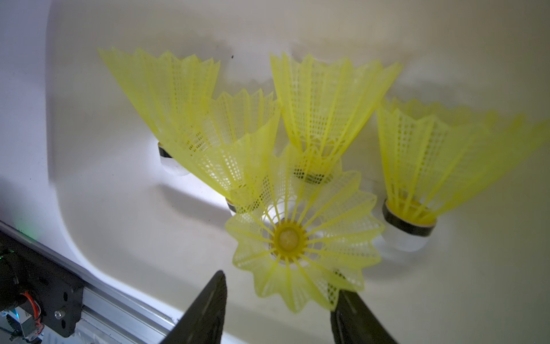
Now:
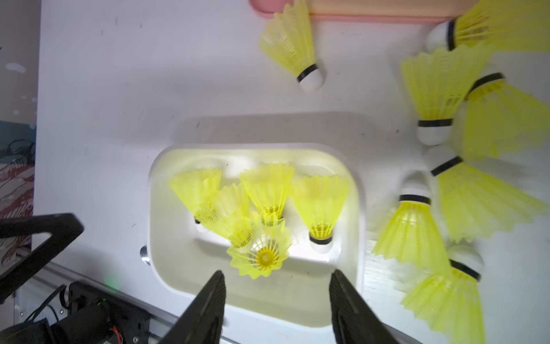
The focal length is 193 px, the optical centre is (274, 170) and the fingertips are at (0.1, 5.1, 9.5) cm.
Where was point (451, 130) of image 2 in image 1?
out of view
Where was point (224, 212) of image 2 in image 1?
[220, 142]
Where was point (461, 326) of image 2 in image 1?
out of view
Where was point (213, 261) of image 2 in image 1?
[191, 227]
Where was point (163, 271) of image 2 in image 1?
[85, 238]
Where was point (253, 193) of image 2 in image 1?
[288, 108]
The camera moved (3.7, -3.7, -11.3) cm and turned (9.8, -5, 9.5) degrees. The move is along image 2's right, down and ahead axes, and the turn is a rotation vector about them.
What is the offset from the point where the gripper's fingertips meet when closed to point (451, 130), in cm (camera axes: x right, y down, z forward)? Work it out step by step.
In image 1: out of view, so can't triangulate
Depth by eye: about 18.8 cm
Right of the camera: about 17.3 cm
Down from the camera: about -3.6 cm
From the fingertips = (right, down, depth) - fingertips = (17.3, -3.6, 18.8) - (0.1, 5.1, 9.5) = (17.2, -8.7, 9.3) cm
Would the fingertips close on that exact spot? no
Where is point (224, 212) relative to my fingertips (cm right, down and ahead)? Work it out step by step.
In image 1: (220, 142)
Lens distortion: small, but non-square pixels can throw off triangulation
Depth by eye: about 23.7 cm
Right of the camera: about -6.1 cm
Down from the camera: about 4.8 cm
From the fingertips = (right, down, depth) - fingertips = (-6.1, 4.8, 23.7) - (0.1, 5.1, 9.5) = (-6.2, -0.3, 14.2) cm
Would the fingertips close on that exact spot? no
